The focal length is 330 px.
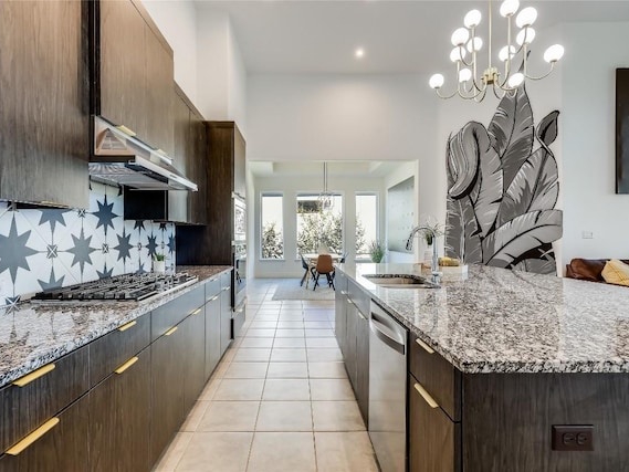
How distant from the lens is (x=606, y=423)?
89 centimetres

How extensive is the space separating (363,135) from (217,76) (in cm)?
267

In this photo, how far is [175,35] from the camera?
3.41 m

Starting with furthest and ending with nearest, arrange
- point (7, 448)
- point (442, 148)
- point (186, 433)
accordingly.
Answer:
point (442, 148) → point (186, 433) → point (7, 448)

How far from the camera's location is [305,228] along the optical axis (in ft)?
32.1

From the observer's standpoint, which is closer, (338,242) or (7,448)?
(7,448)

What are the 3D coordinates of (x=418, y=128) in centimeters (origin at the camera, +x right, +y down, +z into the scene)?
(180, -187, 587)

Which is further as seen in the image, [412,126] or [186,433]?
[412,126]

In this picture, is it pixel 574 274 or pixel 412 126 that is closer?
pixel 574 274

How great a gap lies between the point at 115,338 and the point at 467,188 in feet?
18.0

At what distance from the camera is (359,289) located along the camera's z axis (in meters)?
2.22

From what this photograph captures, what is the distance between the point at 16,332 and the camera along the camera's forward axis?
1.08 metres

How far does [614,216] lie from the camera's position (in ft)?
15.0

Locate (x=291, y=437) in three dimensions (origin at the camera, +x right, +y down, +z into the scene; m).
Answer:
(-0.15, 1.26, 2.08)

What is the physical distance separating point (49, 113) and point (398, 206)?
7.76m

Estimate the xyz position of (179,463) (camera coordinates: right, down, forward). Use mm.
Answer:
(-748, 1260, 1814)

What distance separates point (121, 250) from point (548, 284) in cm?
296

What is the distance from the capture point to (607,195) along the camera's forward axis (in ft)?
15.0

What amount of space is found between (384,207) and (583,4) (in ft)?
20.1

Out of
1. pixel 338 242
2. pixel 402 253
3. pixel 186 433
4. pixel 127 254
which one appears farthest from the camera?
pixel 338 242

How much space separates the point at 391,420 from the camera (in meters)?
1.46

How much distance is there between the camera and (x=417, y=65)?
18.3 ft

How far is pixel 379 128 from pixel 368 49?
126 cm
